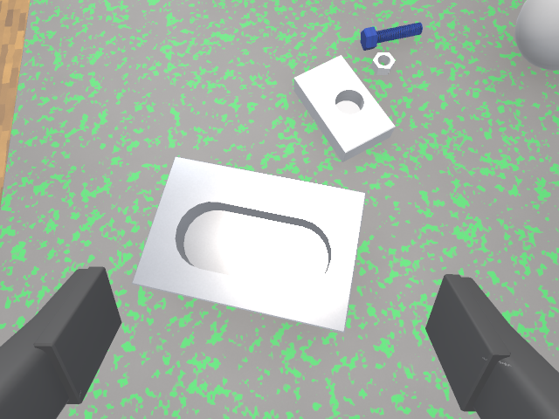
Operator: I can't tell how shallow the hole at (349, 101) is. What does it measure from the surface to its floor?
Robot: 0.01 m
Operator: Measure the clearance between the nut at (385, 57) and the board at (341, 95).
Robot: 0.02 m
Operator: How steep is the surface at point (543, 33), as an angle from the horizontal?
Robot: 79 deg
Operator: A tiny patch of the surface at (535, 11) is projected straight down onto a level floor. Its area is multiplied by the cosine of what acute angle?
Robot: 76 deg
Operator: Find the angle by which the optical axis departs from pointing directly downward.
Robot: 18 deg
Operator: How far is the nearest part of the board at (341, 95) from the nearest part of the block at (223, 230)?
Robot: 0.04 m
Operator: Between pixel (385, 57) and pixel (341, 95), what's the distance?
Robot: 0.05 m
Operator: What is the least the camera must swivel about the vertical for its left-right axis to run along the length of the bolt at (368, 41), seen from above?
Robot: 12 deg
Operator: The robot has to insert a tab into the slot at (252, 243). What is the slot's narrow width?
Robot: 0.03 m
